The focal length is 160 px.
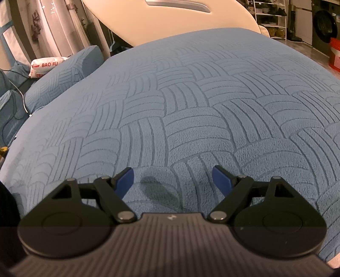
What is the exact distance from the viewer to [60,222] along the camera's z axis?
46 millimetres

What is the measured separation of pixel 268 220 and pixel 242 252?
2.0 centimetres

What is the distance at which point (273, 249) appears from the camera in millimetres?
35

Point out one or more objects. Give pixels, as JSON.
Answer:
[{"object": "blue sofa cover", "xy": [212, 106]}]

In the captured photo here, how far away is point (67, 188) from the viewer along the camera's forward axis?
7.6cm

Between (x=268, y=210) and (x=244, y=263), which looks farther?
(x=268, y=210)

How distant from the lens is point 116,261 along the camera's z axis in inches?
1.41

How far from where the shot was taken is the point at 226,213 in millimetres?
61

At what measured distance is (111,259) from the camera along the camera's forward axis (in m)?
0.036

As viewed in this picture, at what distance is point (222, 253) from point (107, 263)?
0.037 meters

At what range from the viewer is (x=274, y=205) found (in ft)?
0.189

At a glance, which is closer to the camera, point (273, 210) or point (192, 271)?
point (192, 271)

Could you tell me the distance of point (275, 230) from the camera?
1.71 inches

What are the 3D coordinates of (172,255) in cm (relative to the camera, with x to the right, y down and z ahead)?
(0.0, 3.6, 4.0)

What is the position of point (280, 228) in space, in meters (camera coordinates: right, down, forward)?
(0.041, 0.034, 0.044)
